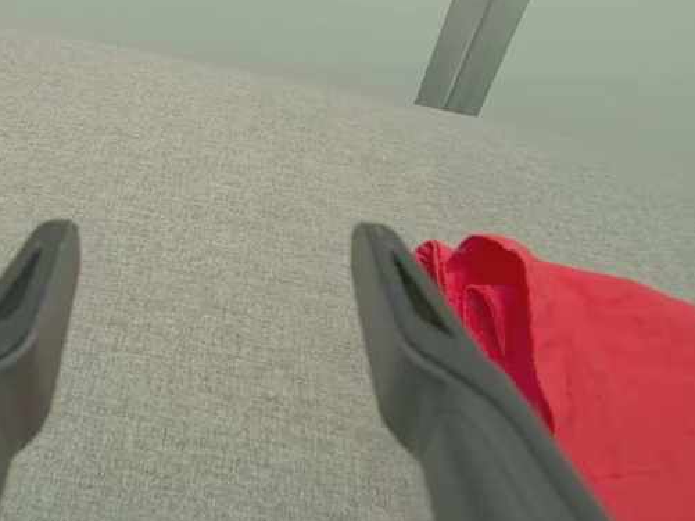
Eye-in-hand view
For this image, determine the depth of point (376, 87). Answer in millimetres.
Depth: 791 millimetres.
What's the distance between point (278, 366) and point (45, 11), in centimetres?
My estimate is 64.4 centimetres.
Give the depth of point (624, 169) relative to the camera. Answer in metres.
About 0.467 metres.
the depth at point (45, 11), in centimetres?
Its depth is about 70.5 centimetres.
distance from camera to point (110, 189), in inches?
Close to 11.7 inches.
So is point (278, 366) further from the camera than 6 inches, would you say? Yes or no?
Yes.
